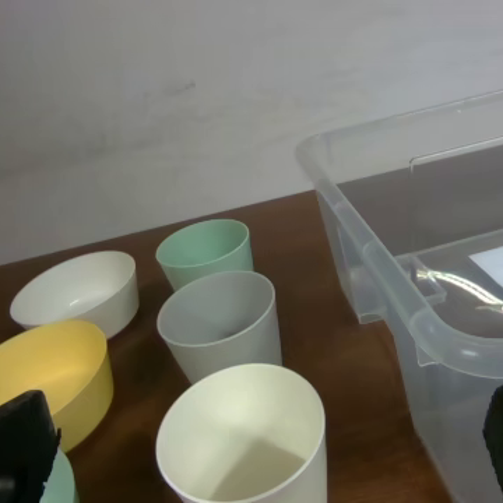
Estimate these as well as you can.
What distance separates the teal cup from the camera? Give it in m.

0.400 m

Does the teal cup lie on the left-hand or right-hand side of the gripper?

Left

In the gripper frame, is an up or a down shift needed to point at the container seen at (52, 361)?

Down

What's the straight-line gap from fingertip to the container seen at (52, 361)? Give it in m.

0.350 m

